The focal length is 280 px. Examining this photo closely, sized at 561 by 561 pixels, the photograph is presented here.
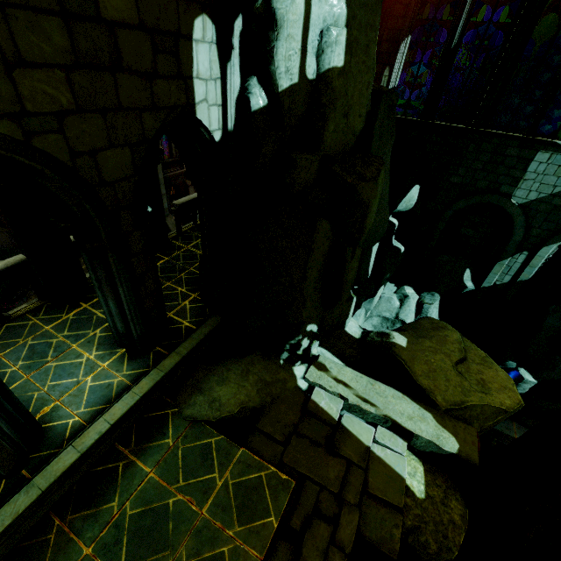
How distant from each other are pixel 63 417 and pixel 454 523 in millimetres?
7347

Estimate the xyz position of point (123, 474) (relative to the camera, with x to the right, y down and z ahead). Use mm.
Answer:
(-2710, 3345, 4832)

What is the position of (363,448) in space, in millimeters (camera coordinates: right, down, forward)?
(1648, 3340, 5582)

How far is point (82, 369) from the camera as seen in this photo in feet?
19.8

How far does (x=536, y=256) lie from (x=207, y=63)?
1735 cm

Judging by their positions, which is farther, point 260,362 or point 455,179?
point 455,179

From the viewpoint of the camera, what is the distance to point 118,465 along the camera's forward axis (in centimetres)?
493

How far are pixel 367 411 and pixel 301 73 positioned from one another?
7047 mm

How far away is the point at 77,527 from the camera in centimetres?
425

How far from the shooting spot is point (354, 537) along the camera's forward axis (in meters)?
4.74

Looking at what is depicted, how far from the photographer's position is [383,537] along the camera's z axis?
4.59 m

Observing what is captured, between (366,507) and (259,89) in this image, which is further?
(259,89)

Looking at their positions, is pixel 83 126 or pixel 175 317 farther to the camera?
pixel 175 317

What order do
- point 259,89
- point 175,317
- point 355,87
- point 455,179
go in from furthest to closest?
point 455,179
point 175,317
point 355,87
point 259,89

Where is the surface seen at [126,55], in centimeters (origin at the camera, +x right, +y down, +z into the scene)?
(-212, -310, 386)

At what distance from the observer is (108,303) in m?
5.46

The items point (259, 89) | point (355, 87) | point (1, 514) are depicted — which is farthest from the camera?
point (355, 87)

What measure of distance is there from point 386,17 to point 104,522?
62.7ft

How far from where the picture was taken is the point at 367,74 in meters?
6.22

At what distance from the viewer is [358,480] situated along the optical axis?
16.9ft

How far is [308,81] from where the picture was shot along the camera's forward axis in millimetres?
5539

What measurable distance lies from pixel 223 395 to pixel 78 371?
3117 mm

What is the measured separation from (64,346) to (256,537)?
559cm
